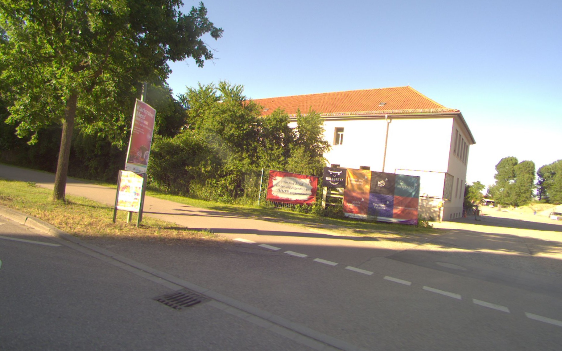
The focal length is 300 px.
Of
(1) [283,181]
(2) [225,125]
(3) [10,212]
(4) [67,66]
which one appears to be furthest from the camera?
(2) [225,125]

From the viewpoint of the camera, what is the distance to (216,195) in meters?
15.5

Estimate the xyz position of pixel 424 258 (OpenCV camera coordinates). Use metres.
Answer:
(3.81, 2.11, 7.95)

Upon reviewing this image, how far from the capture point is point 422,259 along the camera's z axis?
767 centimetres

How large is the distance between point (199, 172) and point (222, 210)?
135 inches

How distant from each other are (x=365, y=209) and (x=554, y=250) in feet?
28.1

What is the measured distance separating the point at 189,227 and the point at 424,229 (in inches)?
484

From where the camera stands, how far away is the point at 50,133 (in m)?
21.6

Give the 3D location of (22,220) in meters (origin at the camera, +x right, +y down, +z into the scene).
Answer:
(-5.39, 0.90, 6.45)

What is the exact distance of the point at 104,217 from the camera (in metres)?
7.89

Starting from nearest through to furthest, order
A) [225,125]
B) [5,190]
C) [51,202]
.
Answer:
[51,202], [5,190], [225,125]

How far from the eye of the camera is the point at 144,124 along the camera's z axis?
24.2 feet

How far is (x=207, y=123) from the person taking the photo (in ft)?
67.2

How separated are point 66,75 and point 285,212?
9.86 metres

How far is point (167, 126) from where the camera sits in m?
23.1

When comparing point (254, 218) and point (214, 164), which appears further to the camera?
point (214, 164)

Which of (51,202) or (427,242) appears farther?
(427,242)

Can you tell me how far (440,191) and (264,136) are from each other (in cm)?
1457

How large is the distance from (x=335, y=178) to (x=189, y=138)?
9801mm

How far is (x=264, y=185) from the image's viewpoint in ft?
50.4

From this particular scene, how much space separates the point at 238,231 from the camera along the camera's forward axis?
27.7 ft

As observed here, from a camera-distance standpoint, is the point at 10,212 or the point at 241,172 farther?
the point at 241,172

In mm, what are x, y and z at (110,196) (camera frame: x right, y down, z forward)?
(-7088, 839, 12795)
